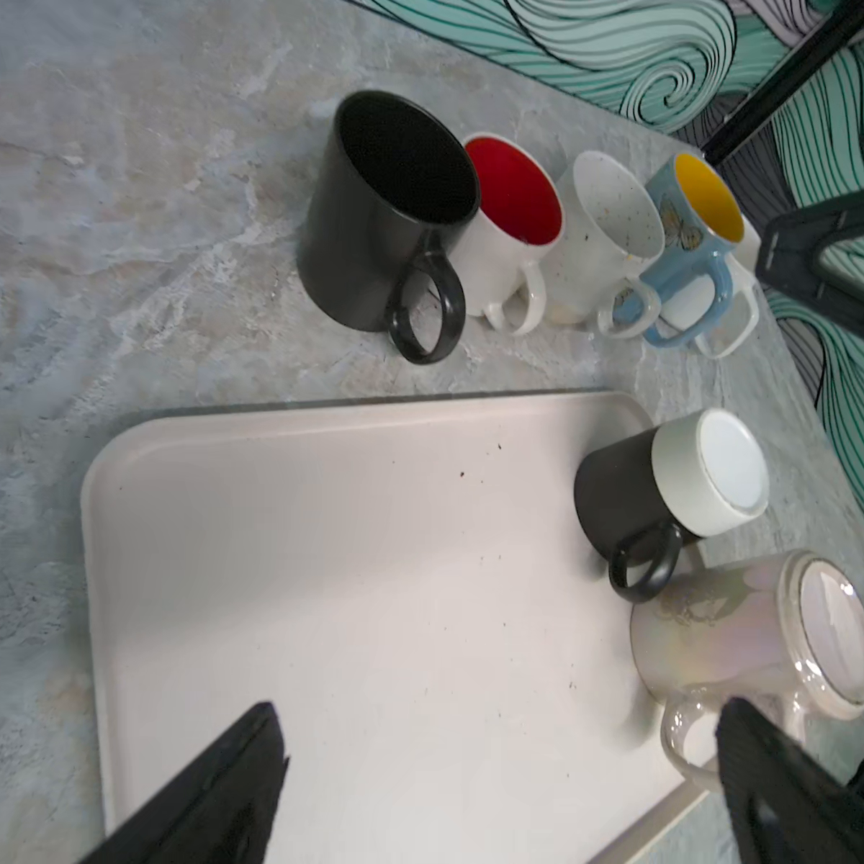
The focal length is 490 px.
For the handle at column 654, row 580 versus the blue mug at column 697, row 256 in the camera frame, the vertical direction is down.
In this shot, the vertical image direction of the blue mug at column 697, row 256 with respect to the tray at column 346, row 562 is up.
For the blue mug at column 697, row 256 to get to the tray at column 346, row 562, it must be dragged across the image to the left.
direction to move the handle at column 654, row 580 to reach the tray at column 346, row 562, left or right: left
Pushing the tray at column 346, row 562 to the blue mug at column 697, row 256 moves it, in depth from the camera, farther
